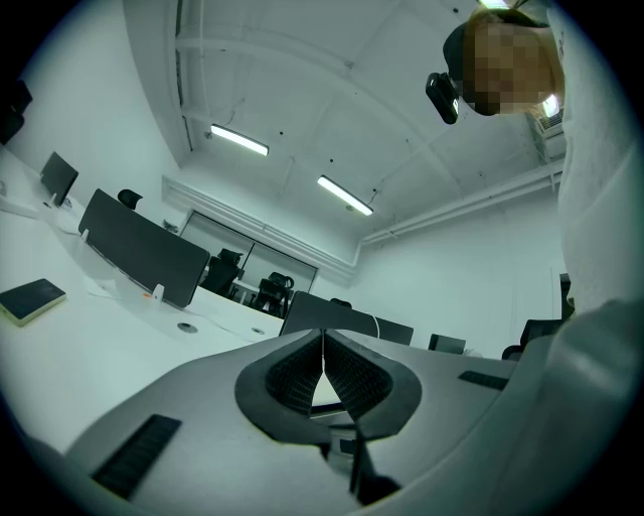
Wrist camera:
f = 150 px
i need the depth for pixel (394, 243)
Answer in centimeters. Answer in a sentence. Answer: The distance from the camera to pixel (394, 243) is 342.5 centimeters.
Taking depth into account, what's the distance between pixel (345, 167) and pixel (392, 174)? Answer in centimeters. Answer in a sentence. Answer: Taking depth into account, pixel (345, 167) and pixel (392, 174) are 91.7 centimeters apart.
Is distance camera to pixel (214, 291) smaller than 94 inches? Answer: Yes
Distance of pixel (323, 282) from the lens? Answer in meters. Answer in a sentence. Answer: The distance from the camera to pixel (323, 282) is 3.990 meters.
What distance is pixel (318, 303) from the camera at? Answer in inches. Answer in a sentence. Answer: The range from the camera to pixel (318, 303) is 24.3 inches.
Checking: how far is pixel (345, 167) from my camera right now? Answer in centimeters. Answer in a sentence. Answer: The z-distance from the camera to pixel (345, 167) is 272.3 centimeters.
